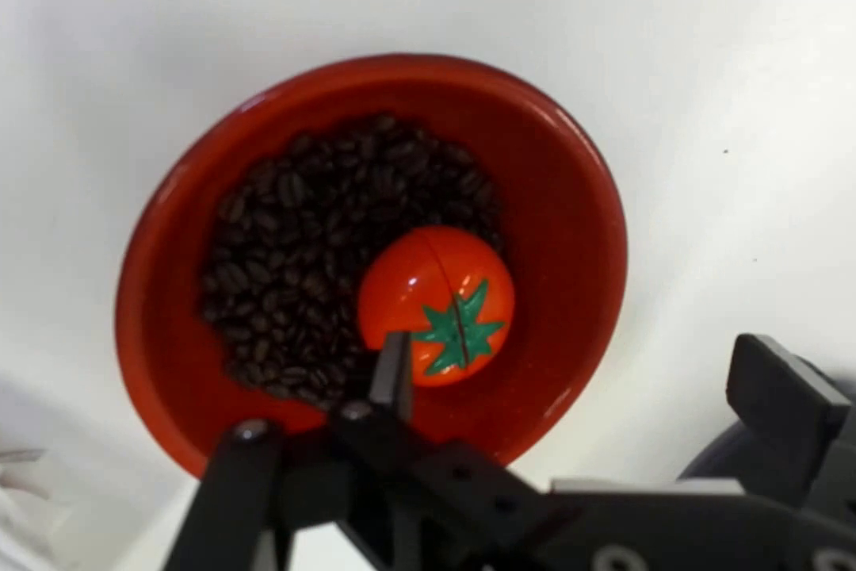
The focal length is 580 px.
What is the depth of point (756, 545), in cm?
8.6
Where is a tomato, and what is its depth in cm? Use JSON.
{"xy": [436, 304], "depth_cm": 20.3}
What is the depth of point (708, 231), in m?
0.29
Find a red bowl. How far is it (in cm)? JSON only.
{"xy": [570, 254], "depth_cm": 21.1}
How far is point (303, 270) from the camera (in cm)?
21.1
